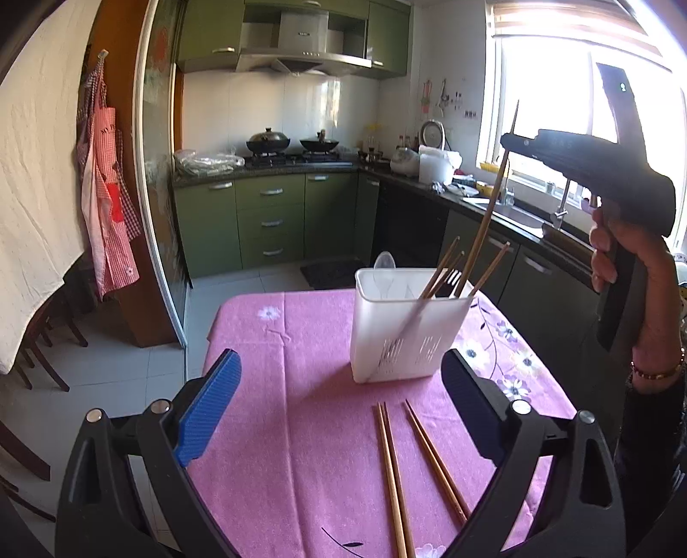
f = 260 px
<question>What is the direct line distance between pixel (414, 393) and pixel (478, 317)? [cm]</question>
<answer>26.0 centimetres</answer>
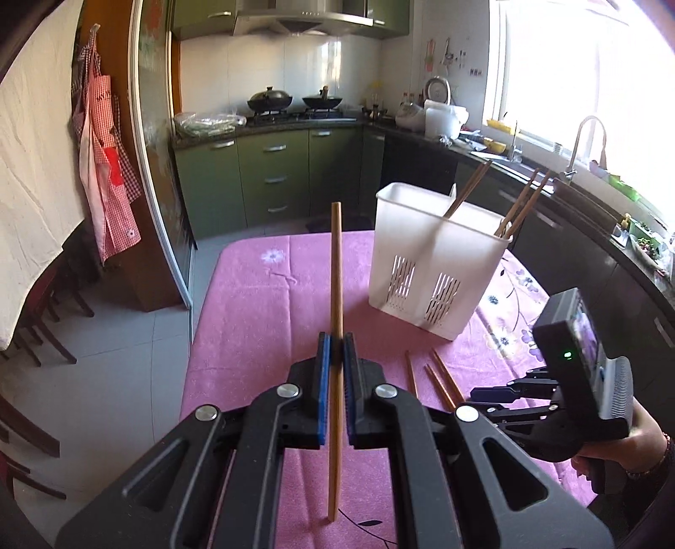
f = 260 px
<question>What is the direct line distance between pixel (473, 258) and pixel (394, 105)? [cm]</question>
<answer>217.4 centimetres</answer>
